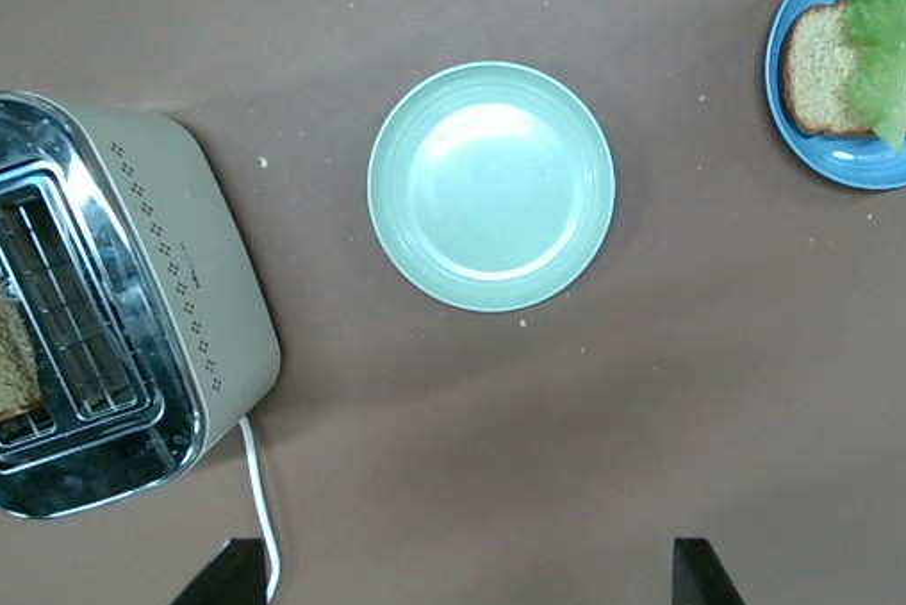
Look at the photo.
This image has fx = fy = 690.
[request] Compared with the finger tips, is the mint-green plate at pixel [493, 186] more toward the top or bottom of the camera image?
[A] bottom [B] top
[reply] [B]
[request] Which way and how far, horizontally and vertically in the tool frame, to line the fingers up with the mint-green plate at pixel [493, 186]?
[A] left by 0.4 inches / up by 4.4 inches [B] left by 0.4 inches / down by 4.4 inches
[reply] [A]
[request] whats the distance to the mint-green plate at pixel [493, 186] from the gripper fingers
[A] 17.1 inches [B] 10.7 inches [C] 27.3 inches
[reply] [A]
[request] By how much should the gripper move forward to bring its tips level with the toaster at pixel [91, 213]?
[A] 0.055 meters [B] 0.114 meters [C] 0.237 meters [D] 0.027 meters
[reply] [C]
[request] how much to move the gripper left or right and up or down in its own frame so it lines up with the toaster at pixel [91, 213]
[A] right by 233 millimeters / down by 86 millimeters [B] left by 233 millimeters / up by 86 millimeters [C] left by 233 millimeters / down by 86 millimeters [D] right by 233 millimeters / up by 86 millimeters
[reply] [B]
